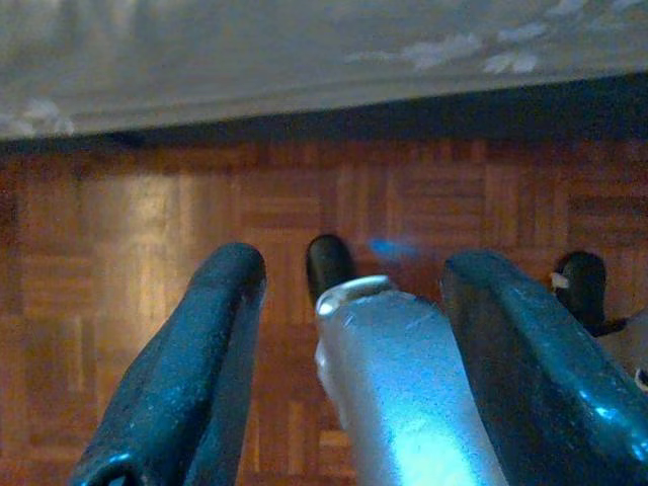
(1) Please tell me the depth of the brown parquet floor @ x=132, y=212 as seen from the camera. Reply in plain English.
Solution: From where the picture was taken, the brown parquet floor @ x=132, y=212 is about 65.0 cm away.
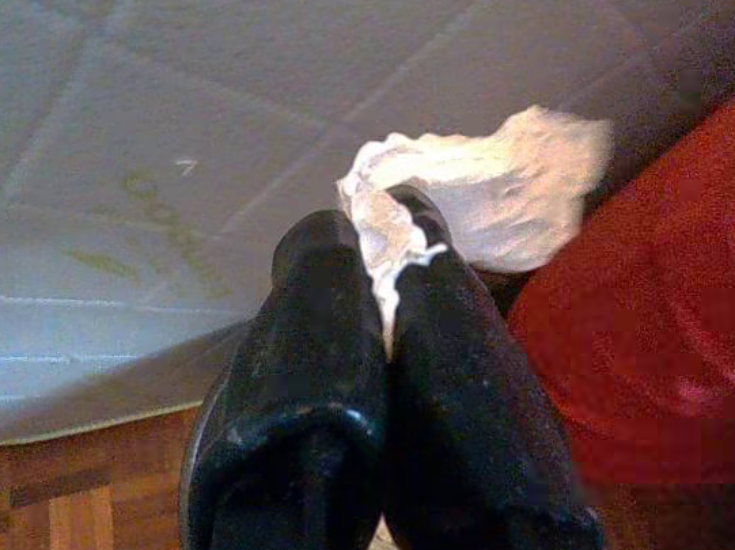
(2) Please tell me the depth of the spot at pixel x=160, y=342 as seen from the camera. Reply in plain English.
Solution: From where the picture was taken, the spot at pixel x=160, y=342 is about 46.7 cm away.
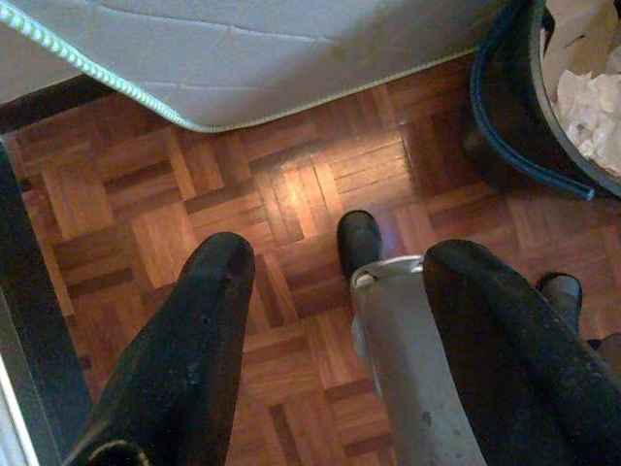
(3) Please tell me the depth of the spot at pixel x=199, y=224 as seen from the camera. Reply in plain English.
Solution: From where the picture was taken, the spot at pixel x=199, y=224 is about 65.9 cm away.
